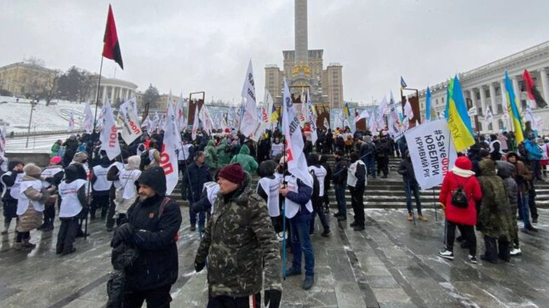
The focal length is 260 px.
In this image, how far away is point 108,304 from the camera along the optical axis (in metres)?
2.14

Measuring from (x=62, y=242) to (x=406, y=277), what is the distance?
6.39m

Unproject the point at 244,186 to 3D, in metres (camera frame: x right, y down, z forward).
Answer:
(-0.26, 0.29, 2.32)

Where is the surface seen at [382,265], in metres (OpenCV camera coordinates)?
(1.89, 1.93, 4.41)

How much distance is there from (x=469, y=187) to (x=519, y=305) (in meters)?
1.92

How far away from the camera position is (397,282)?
3.77 meters

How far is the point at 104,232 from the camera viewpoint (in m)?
6.60

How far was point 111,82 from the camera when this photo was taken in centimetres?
8002

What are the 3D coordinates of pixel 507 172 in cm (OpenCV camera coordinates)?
(453, 35, 484)

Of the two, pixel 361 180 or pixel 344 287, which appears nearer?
pixel 344 287

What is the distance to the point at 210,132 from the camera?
50.3ft

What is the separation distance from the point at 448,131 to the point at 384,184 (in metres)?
4.95

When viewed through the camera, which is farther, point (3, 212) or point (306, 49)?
point (306, 49)

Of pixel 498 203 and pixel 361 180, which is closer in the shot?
pixel 498 203

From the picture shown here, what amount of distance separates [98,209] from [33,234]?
2470 millimetres

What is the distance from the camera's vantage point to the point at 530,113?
49.7 ft

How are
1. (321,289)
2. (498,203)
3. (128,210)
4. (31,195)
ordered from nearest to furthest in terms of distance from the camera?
1. (128,210)
2. (321,289)
3. (498,203)
4. (31,195)

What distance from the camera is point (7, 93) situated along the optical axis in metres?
61.8

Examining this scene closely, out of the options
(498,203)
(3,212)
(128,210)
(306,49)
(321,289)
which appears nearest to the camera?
(128,210)

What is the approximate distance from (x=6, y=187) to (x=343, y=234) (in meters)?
8.34

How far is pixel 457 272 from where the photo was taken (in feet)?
13.3

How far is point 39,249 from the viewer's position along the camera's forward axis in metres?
5.56

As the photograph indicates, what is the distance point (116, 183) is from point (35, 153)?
12483 mm
